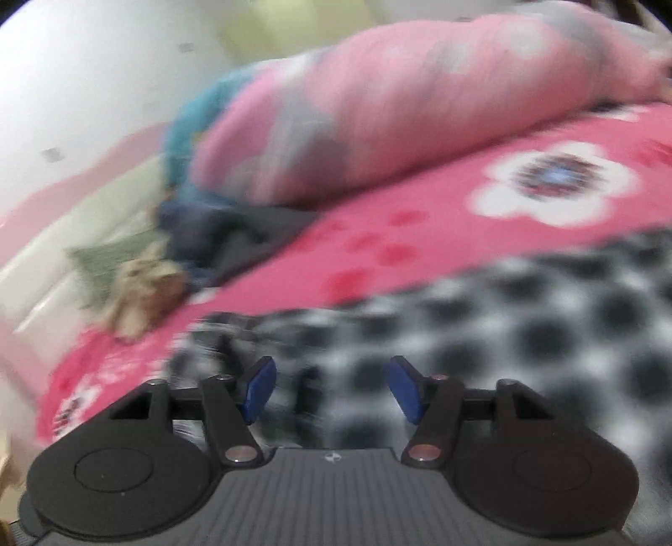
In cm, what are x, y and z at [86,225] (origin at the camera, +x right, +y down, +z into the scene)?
(-90.5, -23.1, 88.2)

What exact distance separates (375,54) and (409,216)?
33.8 centimetres

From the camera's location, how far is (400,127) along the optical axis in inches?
18.88

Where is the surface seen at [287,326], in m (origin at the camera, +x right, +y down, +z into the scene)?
(-0.045, 0.038, 0.308)

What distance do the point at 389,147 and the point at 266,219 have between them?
0.271 meters

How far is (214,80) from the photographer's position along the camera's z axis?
159.6 centimetres

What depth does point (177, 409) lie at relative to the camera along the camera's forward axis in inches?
2.97

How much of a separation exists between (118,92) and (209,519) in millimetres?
1758

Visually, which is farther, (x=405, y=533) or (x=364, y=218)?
(x=364, y=218)

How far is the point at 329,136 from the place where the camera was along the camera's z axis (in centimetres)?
51.2

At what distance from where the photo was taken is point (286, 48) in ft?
5.334

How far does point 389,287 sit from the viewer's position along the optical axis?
32.4cm

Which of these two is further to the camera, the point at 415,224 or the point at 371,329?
the point at 415,224

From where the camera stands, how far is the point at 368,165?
0.544 meters

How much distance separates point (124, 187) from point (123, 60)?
84.5 centimetres

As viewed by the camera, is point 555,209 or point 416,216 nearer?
point 555,209

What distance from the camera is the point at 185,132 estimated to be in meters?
0.690
